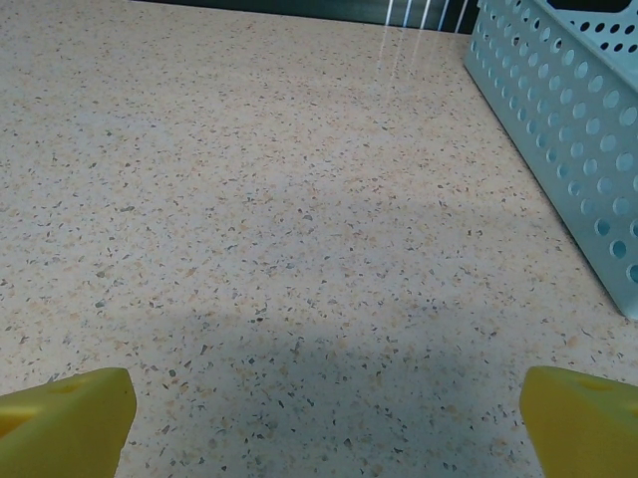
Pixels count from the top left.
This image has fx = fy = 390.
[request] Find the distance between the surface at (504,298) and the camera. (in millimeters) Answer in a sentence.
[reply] From where the picture was taken, the surface at (504,298) is about 199 mm away.
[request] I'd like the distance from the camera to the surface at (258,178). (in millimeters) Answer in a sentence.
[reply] The distance from the camera to the surface at (258,178) is 241 mm.
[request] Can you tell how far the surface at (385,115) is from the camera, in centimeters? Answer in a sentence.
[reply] Relative to the camera, the surface at (385,115) sits at a depth of 29.6 cm.
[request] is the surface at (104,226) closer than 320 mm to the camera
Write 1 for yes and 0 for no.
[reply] 1
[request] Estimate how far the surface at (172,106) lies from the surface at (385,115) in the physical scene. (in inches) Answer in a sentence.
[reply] A straight line from the surface at (385,115) to the surface at (172,106) would be 6.2 in long.
